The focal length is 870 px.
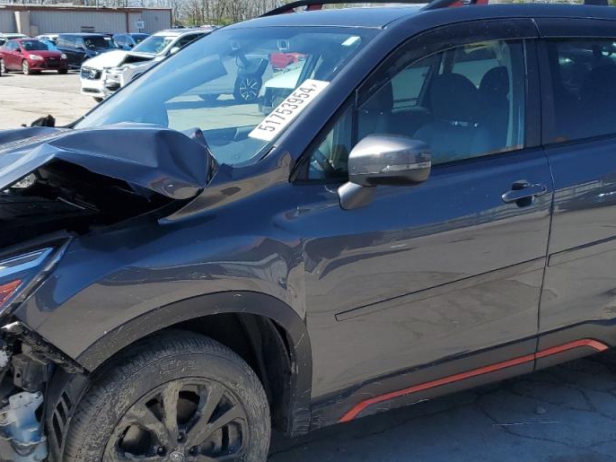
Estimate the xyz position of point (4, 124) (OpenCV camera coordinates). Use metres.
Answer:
(-5.87, -2.06, 16.91)

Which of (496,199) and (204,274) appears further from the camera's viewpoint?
(496,199)

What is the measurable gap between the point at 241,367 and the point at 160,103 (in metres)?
1.50

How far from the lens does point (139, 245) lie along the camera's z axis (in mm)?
2865

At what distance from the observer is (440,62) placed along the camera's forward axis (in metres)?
3.66

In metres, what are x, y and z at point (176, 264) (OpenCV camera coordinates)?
(-0.44, 0.11, 2.89)

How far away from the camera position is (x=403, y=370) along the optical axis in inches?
139

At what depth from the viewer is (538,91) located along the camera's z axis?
153 inches

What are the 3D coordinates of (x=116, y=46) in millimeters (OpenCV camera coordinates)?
(-9538, -9165, 43758)

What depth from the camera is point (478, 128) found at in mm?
3708

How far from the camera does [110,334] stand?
275 centimetres

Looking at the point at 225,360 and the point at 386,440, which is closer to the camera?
the point at 225,360

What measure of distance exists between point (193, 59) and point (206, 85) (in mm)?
391

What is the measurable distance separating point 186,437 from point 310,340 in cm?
58

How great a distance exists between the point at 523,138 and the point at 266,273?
1.42 m

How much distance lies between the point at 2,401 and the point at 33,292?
14.1 inches

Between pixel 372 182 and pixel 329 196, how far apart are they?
175mm

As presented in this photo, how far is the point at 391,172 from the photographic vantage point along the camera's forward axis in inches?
121

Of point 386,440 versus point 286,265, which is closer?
point 286,265

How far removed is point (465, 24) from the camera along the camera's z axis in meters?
3.75

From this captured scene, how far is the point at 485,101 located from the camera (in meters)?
3.76
